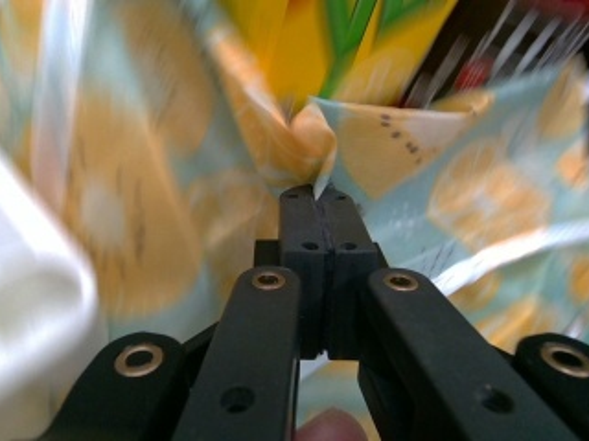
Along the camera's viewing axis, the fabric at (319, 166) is 11.2 centimetres out.
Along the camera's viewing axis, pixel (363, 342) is 8.3 centimetres out.
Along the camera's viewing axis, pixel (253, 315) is 6.5 centimetres out.
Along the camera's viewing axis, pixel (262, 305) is 6.7 centimetres out.
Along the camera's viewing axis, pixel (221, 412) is 4.7 centimetres out.
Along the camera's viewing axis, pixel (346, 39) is 10.6 centimetres out.
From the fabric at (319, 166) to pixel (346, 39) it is 3.4 centimetres.
